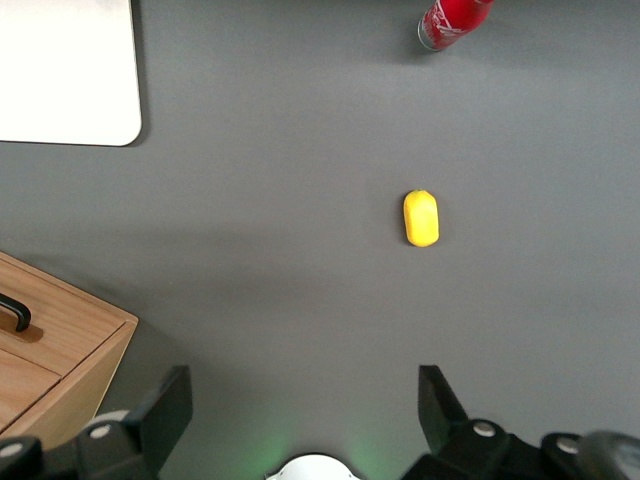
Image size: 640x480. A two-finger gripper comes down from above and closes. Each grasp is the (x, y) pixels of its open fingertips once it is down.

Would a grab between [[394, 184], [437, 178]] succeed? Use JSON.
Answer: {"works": false, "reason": "misses"}

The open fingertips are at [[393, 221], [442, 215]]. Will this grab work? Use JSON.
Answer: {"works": true}

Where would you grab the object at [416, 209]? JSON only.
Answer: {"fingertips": [[396, 218], [439, 213]]}

